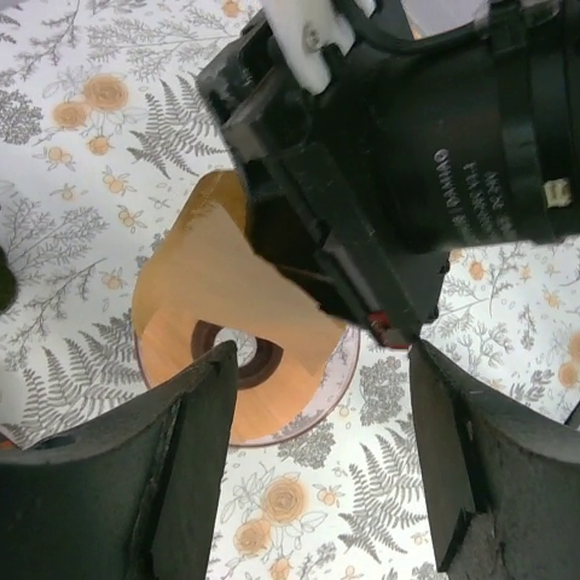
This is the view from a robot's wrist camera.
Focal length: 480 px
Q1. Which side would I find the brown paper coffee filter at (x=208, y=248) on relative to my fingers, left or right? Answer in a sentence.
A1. The lateral correction needed for the brown paper coffee filter at (x=208, y=248) is to the left.

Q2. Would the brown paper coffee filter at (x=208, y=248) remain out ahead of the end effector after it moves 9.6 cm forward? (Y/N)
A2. N.

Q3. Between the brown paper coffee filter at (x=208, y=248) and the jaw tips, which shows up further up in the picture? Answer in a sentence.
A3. In the picture, the brown paper coffee filter at (x=208, y=248) appears further up.

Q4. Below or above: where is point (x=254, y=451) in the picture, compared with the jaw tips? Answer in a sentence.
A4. In the picture, point (x=254, y=451) is below the jaw tips.

